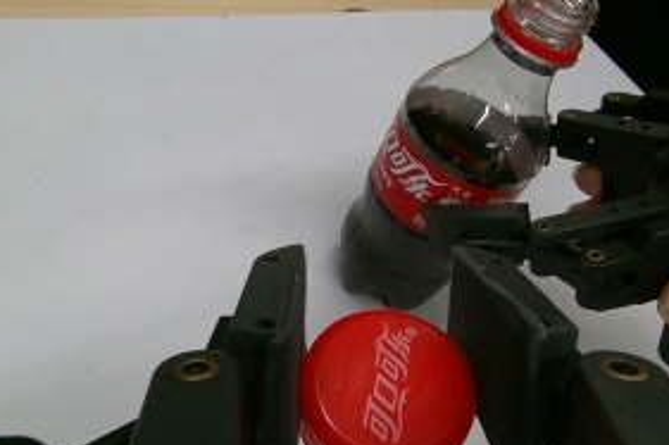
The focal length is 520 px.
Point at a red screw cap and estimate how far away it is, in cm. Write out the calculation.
Location: (386, 403)
Endpoints: (301, 402), (474, 402)
Size in pixels = 474 − 301 = 173 px
True size ≈ 3.0 cm
Distance from the camera = focal length × true size / size in pixels = 520 × 3.0 / 173 = 9.0 cm
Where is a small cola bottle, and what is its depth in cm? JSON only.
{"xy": [446, 179], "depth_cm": 20.1}
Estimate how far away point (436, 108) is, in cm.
19.8
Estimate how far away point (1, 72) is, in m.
0.271
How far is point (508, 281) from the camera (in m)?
0.091
